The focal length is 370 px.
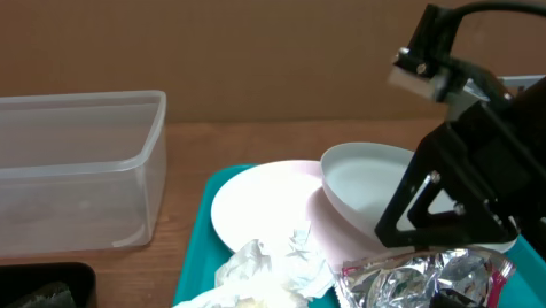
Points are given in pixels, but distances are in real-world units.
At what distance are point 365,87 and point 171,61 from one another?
1.025 feet

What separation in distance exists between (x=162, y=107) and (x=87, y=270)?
0.194m

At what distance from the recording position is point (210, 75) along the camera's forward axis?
1.964 ft

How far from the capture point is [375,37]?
0.580 metres

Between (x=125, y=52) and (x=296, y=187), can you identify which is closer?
(x=296, y=187)

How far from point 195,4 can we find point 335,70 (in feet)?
0.771

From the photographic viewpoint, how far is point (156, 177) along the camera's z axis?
374 mm

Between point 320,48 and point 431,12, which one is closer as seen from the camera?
point 431,12

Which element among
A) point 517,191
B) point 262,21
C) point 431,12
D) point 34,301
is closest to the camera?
point 34,301

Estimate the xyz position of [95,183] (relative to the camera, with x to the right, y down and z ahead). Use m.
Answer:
(-0.147, 0.024, 0.300)

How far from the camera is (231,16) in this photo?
55.9 centimetres

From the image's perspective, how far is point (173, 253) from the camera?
0.347m

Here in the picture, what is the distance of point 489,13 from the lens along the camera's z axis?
0.574 meters

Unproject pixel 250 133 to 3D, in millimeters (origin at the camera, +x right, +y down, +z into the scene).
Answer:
(-36, -31, 584)

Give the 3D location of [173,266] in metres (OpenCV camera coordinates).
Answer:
(-0.091, 0.102, 0.332)

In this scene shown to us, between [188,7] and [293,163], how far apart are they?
29.0 cm

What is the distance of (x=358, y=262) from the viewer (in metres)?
0.294

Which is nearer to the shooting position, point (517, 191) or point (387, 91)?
point (517, 191)

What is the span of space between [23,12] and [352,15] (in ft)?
1.630

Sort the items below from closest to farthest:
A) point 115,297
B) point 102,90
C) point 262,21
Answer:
point 115,297
point 262,21
point 102,90

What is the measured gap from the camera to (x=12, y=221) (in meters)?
0.317

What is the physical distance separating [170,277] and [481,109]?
0.873ft

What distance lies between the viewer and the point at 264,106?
0.623 metres
